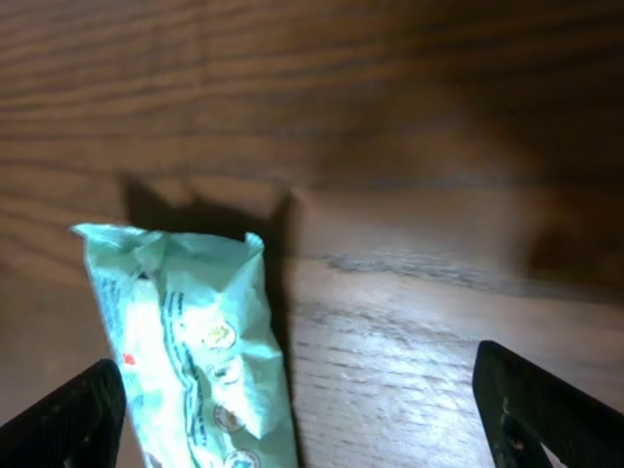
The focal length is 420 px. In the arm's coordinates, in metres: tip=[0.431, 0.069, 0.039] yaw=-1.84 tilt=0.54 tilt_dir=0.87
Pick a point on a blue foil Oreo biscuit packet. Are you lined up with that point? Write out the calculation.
Blue foil Oreo biscuit packet: pixel (178, 281)
Spot straight below the gripper: (359, 311)
Error right in the picture ~ -0.050 m
Error up in the picture ~ 0.010 m
Picture right, in the arm's axes = (cos(yaw), sin(yaw)) = (cos(-1.84), sin(-1.84)) = (-0.266, -0.964)
Picture up, in the arm's axes = (-sin(yaw), cos(yaw)) = (0.964, -0.266)
Move = error right * picture right + error up * picture up = -0.050 * (-0.266, -0.964) + 0.010 * (0.964, -0.266) = (0.023, 0.046) m
Goal = tip + move = (0.431, 0.069) + (0.023, 0.046) = (0.454, 0.115) m
Length of the move = sqrt(0.023**2 + 0.046**2) = 0.051 m
Lined up (within 0.02 m)? 0.051 >= 0.02, so no
